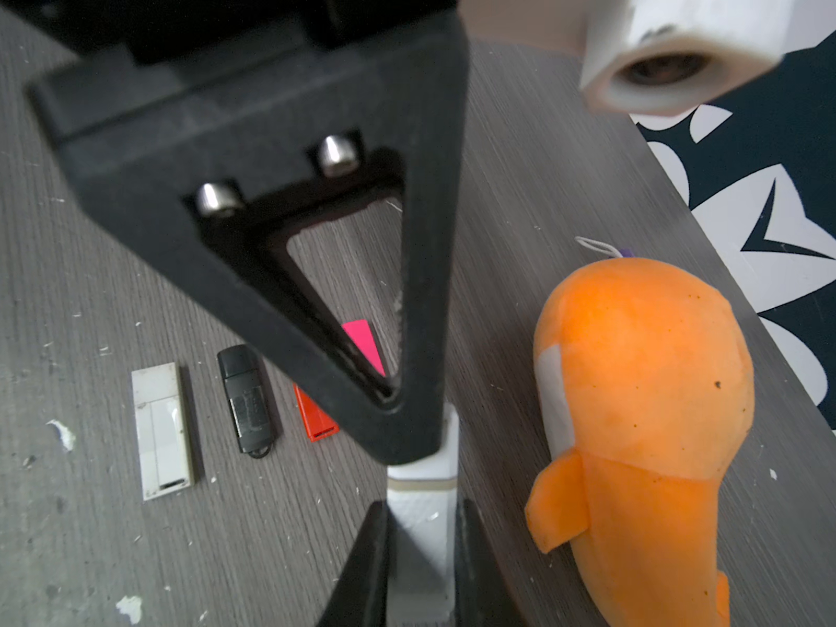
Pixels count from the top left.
At a constant speed, which of the orange plush near x=642, y=391 or the white usb drive near x=425, y=488 would the camera reach sooner if heading straight for it?
Answer:
the white usb drive
If the camera focused exactly on the orange plush near x=642, y=391, would the white usb drive near x=425, y=488 be blurred because it lies in front of the focus or behind the focus?
Answer:
in front of the focus
Should a hand pushing the orange plush near x=642, y=391 toward the gripper rest on its right side, camera's view?
Answer:
yes
If a pointer landed on the white usb drive near x=425, y=488 when it was meant for the orange plush near x=642, y=391, which direction would correct it, left or right?
Answer:
right
